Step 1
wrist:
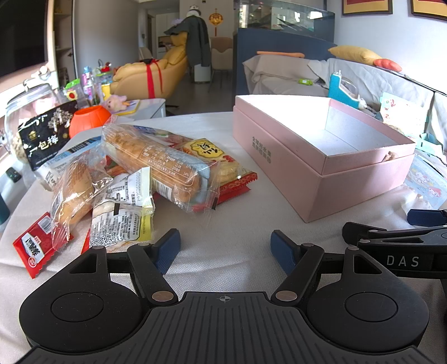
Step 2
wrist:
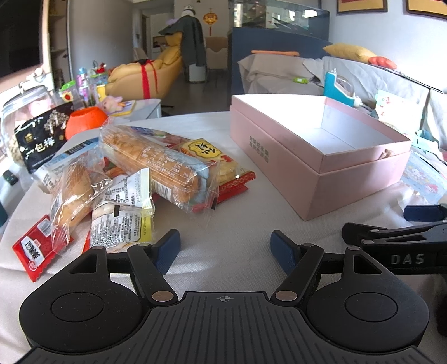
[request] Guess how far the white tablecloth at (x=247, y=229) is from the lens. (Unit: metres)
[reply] Depth: 0.175 metres.
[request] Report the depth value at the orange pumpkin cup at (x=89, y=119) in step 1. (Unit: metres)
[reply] Depth: 0.500 metres.
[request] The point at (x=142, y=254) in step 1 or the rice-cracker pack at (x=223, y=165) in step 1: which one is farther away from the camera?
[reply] My answer is the rice-cracker pack at (x=223, y=165) in step 1.
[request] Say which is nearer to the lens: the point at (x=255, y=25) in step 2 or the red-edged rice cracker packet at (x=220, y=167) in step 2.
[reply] the red-edged rice cracker packet at (x=220, y=167) in step 2
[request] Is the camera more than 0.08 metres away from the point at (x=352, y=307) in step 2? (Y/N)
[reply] N
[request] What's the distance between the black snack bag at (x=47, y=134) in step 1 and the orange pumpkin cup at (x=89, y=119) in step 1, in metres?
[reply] They're about 0.190 metres apart.
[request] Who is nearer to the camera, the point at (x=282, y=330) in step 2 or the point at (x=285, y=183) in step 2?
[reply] The nearer one is the point at (x=282, y=330) in step 2.
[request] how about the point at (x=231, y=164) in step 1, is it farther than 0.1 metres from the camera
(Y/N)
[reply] Y
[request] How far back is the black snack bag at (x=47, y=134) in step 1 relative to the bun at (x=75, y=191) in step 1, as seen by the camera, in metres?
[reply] by 0.339 metres
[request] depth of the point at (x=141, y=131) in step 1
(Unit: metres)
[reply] I'd say 0.227 metres.
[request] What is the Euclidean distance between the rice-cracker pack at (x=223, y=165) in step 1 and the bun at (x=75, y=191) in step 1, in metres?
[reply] I get 0.142 metres.
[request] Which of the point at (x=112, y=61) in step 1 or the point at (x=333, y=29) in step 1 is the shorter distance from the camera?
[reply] The closer one is the point at (x=333, y=29) in step 1.
